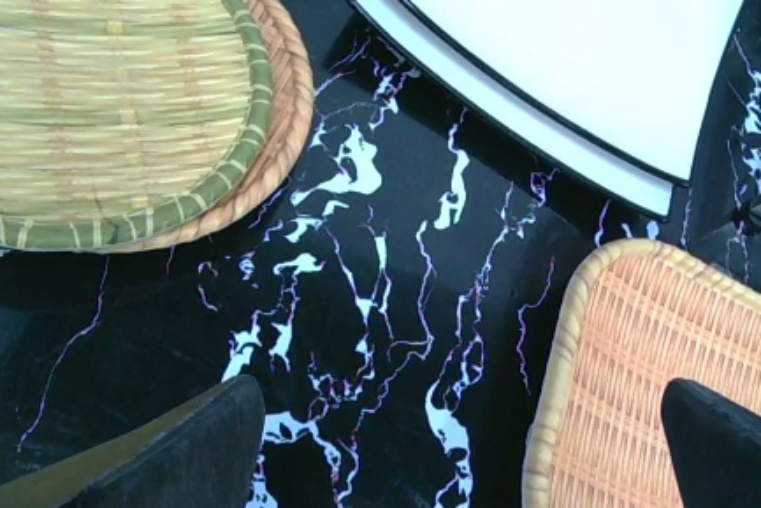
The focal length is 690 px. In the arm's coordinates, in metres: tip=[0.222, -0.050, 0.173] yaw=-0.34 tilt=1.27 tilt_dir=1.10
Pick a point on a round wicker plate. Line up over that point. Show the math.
Round wicker plate: pixel (94, 69)
Spot straight below the gripper: (316, 488)
Gap right in the picture ~ -0.117 m
Gap up in the picture ~ 0.164 m
Picture right, in the arm's axes = (cos(yaw), sin(yaw)) = (cos(-0.34), sin(-0.34)) = (0.943, -0.333)
Picture up, in the arm's axes = (-sin(yaw), cos(yaw)) = (0.333, 0.943)
Move = gap right * picture right + gap up * picture up = -0.117 * (0.943, -0.333) + 0.164 * (0.333, 0.943) = (-0.056, 0.194) m
Goal = tip + move = (0.222, -0.050) + (-0.056, 0.194) = (0.166, 0.144) m
Distance to move = sqrt((-0.056)**2 + 0.194**2) = 0.202 m
Lined up to begin with (within 0.02 m)? 0.202 >= 0.02, so no
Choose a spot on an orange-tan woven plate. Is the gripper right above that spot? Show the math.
Orange-tan woven plate: pixel (652, 315)
Spot straight below the gripper: (316, 488)
Gap right in the picture ~ 0.160 m
Gap up in the picture ~ 0.096 m
Picture right, in the arm's axes = (cos(yaw), sin(yaw)) = (cos(-0.34), sin(-0.34)) = (0.943, -0.333)
Picture up, in the arm's axes = (-sin(yaw), cos(yaw)) = (0.333, 0.943)
Move = gap right * picture right + gap up * picture up = 0.160 * (0.943, -0.333) + 0.096 * (0.333, 0.943) = (0.183, 0.037) m
Goal = tip + move = (0.222, -0.050) + (0.183, 0.037) = (0.405, -0.013) m
Distance to move = sqrt(0.183**2 + 0.037**2) = 0.187 m
Lined up (within 0.02 m)? 0.187 >= 0.02, so no
